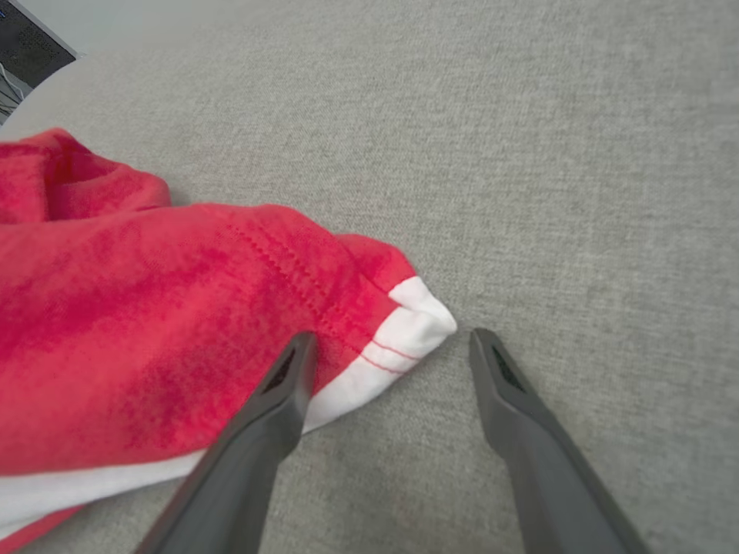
Which has more distance from the camera: the spot at pixel x=397, y=342 or the spot at pixel x=228, y=450?
Options: the spot at pixel x=397, y=342 | the spot at pixel x=228, y=450
the spot at pixel x=397, y=342
The spot at pixel x=8, y=528 and the spot at pixel x=570, y=254: which one is nearer to the camera?
Options: the spot at pixel x=8, y=528 | the spot at pixel x=570, y=254
the spot at pixel x=570, y=254
Is the spot at pixel x=602, y=281 nearer to the point the photo was taken from than the spot at pixel x=556, y=98?
Options: No | Yes
Yes
In this picture, how far from the camera is the spot at pixel x=219, y=225?
Options: 7 centimeters | 12 centimeters
12 centimeters
